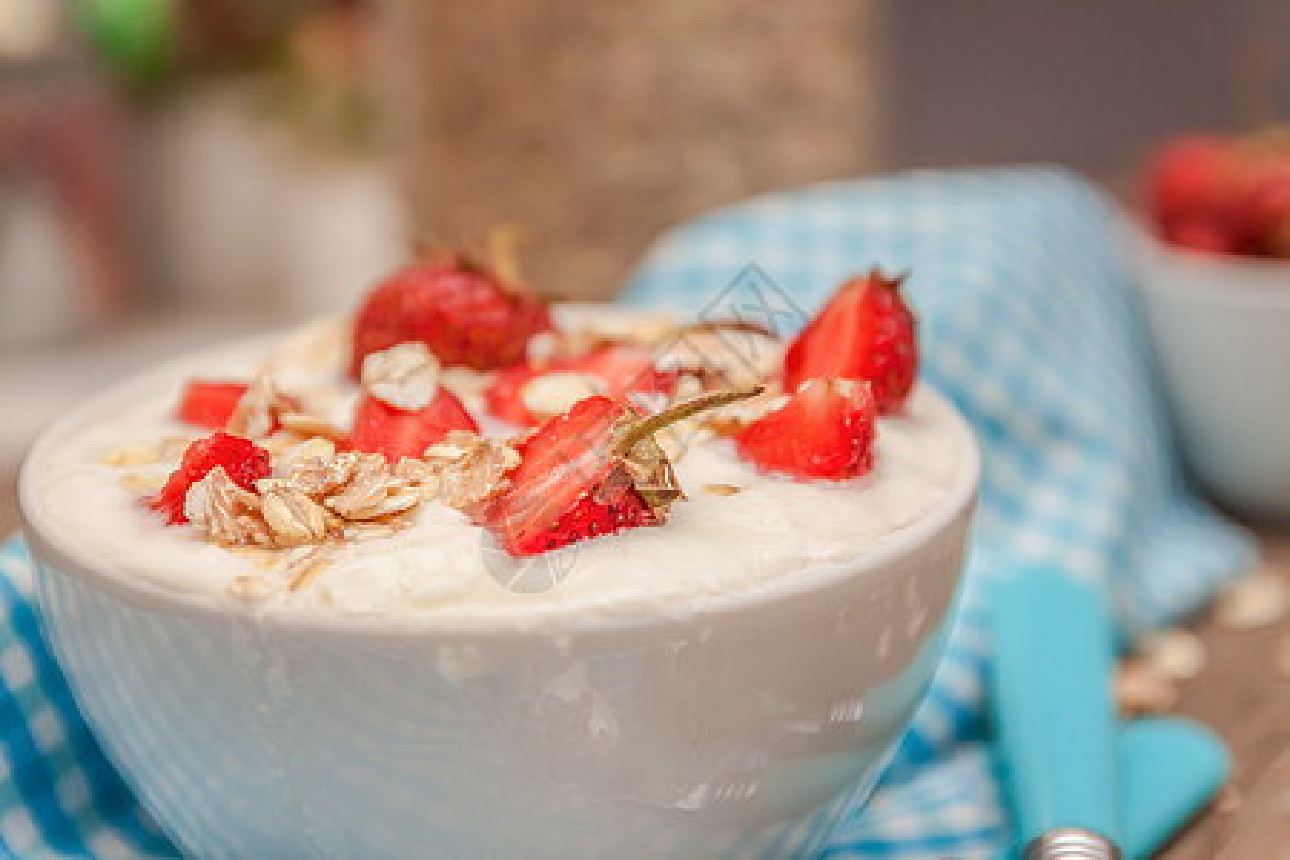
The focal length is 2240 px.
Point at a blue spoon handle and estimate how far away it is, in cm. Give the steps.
Position in the image: (1056, 703)
Endpoints: (1042, 569), (1067, 827)
Size in the image = √((1067 - 1042)² + (827 - 569)²) = 259 px
Actual size ≈ 4.2 cm
Depth = focal length · actual size / size in the image = 2240 · 4.2 / 259 = 36.3 cm
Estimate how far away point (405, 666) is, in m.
0.27
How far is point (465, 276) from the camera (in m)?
0.35
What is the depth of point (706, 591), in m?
0.27
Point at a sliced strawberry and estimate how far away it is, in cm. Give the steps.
Position in the image: (589, 477)
Endpoints: (491, 531), (755, 391)
Size in the image = √((755 - 491)² + (531 - 391)²) = 299 px
Actual size ≈ 3.8 cm
Depth = focal length · actual size / size in the image = 2240 · 3.8 / 299 = 28.5 cm
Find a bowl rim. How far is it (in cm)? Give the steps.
Position in the image: (431, 623)
Endpoints: (27, 537), (964, 554)
Size in the image = √((964 - 27)² + (554 - 537)²) = 937 px
Actual size ≈ 11.9 cm
Depth = focal length · actual size / size in the image = 2240 · 11.9 / 937 = 28.4 cm
